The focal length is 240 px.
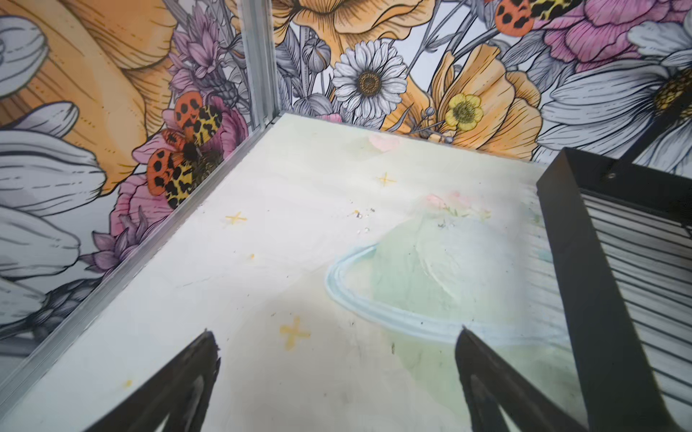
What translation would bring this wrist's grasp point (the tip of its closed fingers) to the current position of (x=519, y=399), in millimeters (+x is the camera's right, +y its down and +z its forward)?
(50, -2, -28)

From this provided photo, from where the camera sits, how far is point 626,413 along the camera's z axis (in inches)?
5.33

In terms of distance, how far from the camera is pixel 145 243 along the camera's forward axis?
29.3 cm

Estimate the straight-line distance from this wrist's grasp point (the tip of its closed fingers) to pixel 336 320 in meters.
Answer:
0.114

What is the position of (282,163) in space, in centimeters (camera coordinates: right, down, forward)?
(-7.7, -5.8, 34.2)

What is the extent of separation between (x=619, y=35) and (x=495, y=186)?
22.5 cm

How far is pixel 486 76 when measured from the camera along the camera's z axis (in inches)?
14.70

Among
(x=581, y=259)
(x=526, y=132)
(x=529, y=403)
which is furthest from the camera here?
(x=526, y=132)

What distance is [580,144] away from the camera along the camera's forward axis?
0.396m

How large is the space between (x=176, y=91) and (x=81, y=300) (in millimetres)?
230

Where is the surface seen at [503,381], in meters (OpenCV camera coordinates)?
(0.049, 0.048, 0.071)

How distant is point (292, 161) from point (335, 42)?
20.7 centimetres

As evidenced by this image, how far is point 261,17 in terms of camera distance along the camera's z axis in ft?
1.260

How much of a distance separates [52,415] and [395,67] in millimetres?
499

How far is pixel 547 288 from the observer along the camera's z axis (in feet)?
0.779

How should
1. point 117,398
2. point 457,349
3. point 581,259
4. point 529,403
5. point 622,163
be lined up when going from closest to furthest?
point 529,403 → point 457,349 → point 117,398 → point 581,259 → point 622,163

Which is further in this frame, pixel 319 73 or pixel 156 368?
pixel 319 73

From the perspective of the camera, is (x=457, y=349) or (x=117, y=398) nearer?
(x=457, y=349)

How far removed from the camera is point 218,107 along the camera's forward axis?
36.9 centimetres

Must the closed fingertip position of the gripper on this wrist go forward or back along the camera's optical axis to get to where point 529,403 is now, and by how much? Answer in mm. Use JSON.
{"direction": "back", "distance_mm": 31}

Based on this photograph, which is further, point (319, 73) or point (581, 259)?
point (319, 73)

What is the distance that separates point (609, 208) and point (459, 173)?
17.1cm

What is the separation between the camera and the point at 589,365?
17.1 centimetres

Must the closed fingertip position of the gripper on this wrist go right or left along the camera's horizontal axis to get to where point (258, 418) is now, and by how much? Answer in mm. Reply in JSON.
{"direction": "left", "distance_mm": 50}

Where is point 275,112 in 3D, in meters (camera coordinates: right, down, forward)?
(-0.124, -0.178, 0.487)

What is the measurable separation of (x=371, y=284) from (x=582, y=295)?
169 mm

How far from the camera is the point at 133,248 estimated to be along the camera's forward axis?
0.281 metres
